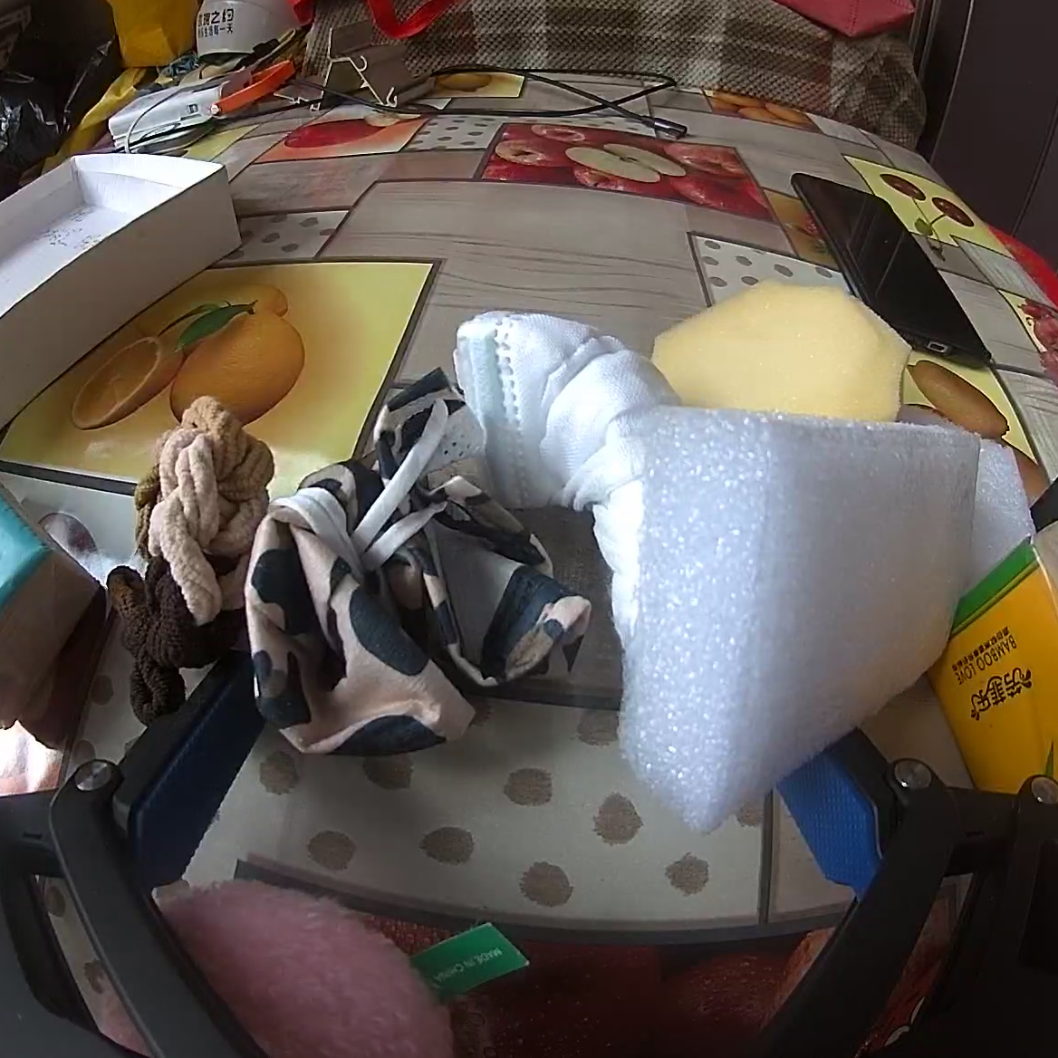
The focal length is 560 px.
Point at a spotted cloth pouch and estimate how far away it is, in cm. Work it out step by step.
Location: (391, 577)
Edges: (310, 474), (469, 721)
Size in the image = sqrt((469 - 310)**2 + (721 - 474)**2) = 294 px
Actual size ~ 5.1 cm
Depth = focal length * actual size / size in the image = 560 * 5.1 / 294 = 9.7 cm
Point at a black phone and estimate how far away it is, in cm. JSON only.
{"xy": [884, 263], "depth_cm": 21.5}
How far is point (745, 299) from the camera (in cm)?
13.5
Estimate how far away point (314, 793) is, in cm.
9.6
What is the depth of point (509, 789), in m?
0.097
